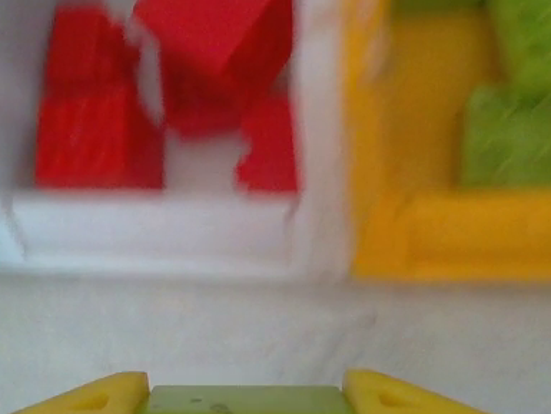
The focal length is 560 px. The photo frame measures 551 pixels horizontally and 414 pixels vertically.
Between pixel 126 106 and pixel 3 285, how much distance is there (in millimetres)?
96

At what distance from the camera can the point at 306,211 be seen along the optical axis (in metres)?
0.154

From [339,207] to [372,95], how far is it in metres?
0.033

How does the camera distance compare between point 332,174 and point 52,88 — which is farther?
point 52,88

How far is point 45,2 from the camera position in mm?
197

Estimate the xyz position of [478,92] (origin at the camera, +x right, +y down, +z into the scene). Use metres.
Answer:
(0.063, -0.036, 0.178)

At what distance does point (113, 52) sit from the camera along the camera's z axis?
0.199 metres

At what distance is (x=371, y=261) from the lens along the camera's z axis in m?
0.158

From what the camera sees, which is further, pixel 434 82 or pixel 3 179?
pixel 434 82

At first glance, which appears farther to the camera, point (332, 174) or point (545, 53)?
point (545, 53)

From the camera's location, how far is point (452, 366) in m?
0.185

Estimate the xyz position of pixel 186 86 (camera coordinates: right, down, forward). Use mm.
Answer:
(-31, -42, 193)

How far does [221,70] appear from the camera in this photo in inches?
6.29

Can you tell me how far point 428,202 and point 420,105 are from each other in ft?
0.208

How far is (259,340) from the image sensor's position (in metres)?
0.197

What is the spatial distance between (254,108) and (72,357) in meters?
0.115

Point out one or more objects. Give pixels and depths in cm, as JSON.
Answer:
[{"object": "white bin", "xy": [142, 225], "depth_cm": 17.0}, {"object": "orange-yellow bin", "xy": [528, 232], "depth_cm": 14.9}]

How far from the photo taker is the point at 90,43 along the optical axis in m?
0.196
